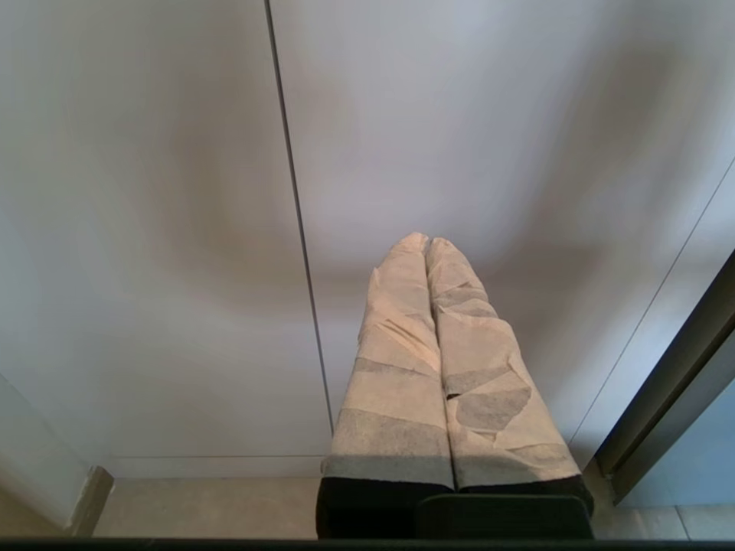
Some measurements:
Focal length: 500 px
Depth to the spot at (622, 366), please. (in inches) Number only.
30.2
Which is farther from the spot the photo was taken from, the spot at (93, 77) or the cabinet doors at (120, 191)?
cabinet doors at (120, 191)
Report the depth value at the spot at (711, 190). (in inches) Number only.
21.0
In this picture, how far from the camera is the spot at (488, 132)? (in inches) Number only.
18.8
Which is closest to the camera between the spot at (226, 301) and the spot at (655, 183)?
spot at (655, 183)
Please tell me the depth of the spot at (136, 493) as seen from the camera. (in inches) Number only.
40.4
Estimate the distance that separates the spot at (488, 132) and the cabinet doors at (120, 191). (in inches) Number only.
14.5
